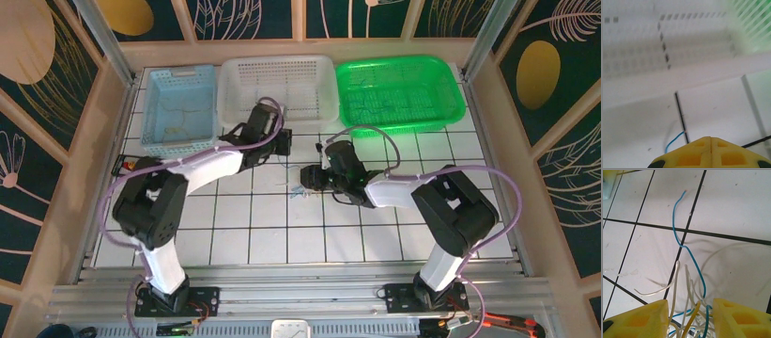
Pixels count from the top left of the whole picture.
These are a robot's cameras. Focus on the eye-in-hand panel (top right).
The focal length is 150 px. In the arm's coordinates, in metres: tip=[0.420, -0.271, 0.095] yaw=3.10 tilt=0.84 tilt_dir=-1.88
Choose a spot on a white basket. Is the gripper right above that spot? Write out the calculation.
White basket: pixel (644, 48)
Going straight down, the gripper lands at: (688, 143)
Gap right in the image: about -0.062 m
Gap up in the image: about 0.114 m
Image right, in the arm's axes = (cos(yaw), sin(yaw)) = (cos(3.10), sin(3.10)) = (-0.999, 0.042)
Image up, in the arm's axes = (-sin(yaw), cos(yaw)) = (-0.042, -0.999)
Move = gap right * image right + gap up * image up = -0.062 * (-0.999, 0.042) + 0.114 * (-0.042, -0.999) = (0.057, -0.116) m
Target = tip + move = (0.420, -0.271) + (0.057, -0.116) = (0.477, -0.387) m
Length of the move = sqrt(0.057^2 + (-0.116)^2) = 0.129 m
Lined up (within 0.02 m)? 0.129 >= 0.02, so no
